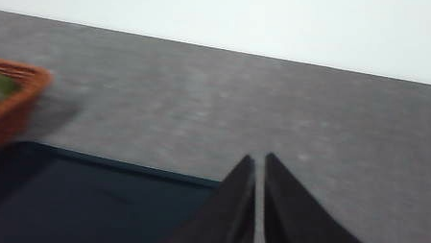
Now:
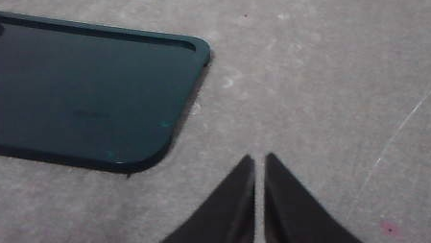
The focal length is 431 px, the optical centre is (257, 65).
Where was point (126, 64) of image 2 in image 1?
[163, 211]
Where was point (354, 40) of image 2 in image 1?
[367, 189]
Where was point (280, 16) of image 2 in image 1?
[301, 157]
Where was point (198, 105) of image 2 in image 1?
out of view
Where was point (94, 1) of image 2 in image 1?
[139, 135]
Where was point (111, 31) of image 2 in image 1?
[153, 172]
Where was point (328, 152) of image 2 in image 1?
out of view
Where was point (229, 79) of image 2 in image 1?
hidden
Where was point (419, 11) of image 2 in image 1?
[429, 155]
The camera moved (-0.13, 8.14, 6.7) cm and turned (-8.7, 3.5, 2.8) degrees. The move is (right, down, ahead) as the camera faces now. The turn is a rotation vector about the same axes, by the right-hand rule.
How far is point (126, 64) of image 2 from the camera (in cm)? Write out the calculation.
Match in image 1: (163, 211)
Lens distortion: small
With the camera's turn undone = (163, 211) rotated by (8.7, -3.5, -2.8) degrees = (145, 148)
Disparity in y = 148 - 64 = 84 px
Pixels from centre = 148 - 65 = 83 px
Depth = (focal length · move down - pixels from centre · move ahead) / disparity = (431 · 8.14 - 83 · 6.7) / 84 = (3508.34 - 556.1) / 84 = 2952.24 / 84 = 35.1 cm
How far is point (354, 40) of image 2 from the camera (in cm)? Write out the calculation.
Match in image 1: (367, 189)
Lens distortion: small
With the camera's turn undone = (367, 189) rotated by (8.7, -3.5, -2.8) degrees = (341, 115)
Disparity in y = 115 - 40 = 75 px
Pixels from centre = 115 - 65 = 50 px
Depth = (focal length · move down - pixels from centre · move ahead) / disparity = (431 · 8.14 - 50 · 6.7) / 75 = (3508.34 - 335) / 75 = 3173.34 / 75 = 42.3 cm
